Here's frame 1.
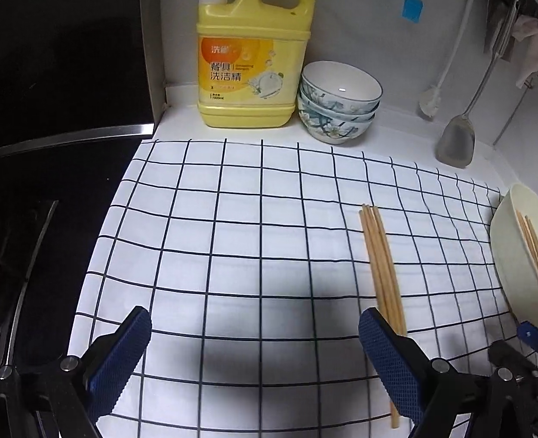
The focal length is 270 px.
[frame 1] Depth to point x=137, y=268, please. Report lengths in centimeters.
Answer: 21.5
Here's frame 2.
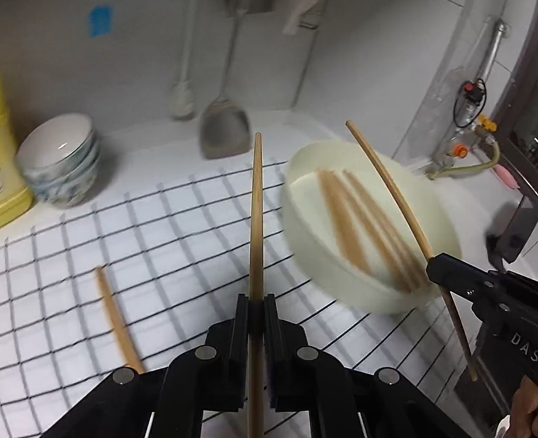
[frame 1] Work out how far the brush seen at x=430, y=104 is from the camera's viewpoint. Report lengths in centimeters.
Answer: 39.7
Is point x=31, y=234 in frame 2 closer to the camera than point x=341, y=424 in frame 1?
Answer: no
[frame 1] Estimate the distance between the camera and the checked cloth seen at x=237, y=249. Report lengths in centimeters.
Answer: 25.0
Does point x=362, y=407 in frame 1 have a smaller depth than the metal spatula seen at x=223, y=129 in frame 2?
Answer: yes
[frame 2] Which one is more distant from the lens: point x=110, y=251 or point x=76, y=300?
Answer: point x=110, y=251
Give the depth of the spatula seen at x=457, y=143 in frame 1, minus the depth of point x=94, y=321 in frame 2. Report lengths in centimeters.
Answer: 17.1
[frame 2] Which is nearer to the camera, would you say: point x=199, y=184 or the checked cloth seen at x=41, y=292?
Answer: checked cloth seen at x=41, y=292
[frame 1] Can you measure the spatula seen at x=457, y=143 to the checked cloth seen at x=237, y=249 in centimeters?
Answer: 43.1
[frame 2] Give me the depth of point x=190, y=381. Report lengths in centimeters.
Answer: 5.9
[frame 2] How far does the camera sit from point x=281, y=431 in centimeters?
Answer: 18.5
